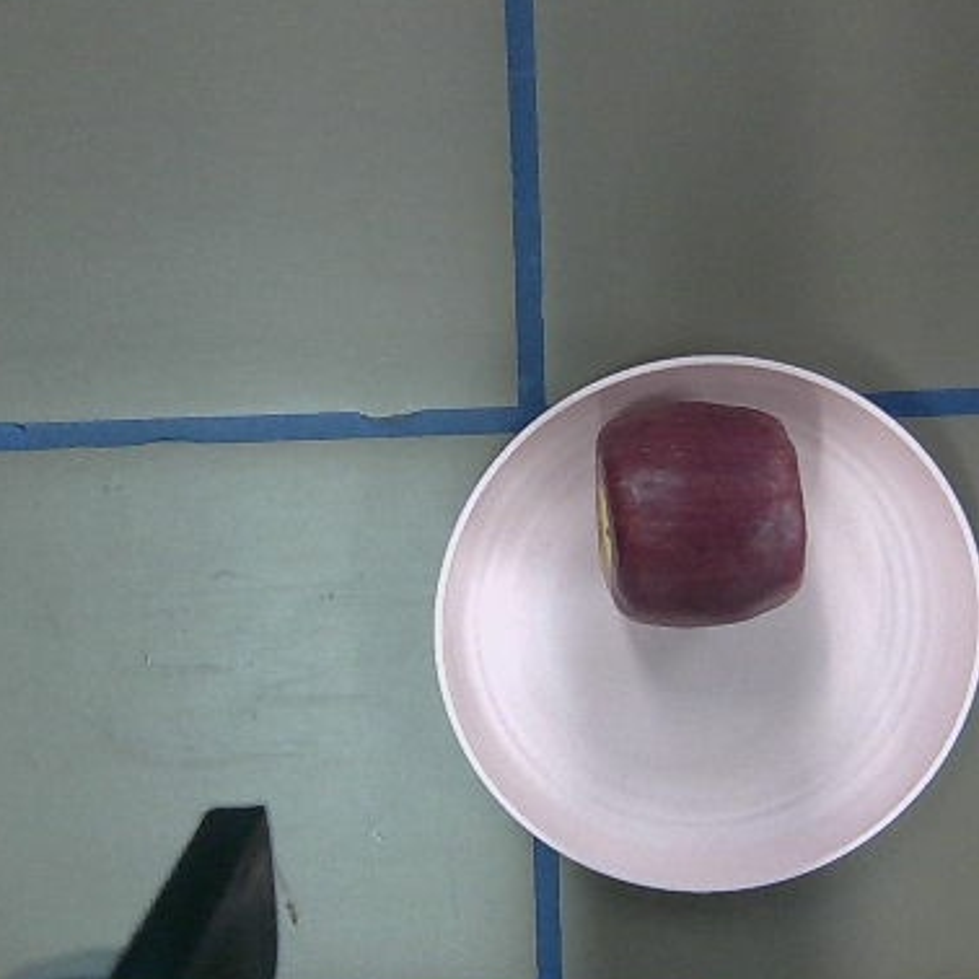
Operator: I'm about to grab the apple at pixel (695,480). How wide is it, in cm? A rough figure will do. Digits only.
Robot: 7
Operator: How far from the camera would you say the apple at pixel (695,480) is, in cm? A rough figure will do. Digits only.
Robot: 38
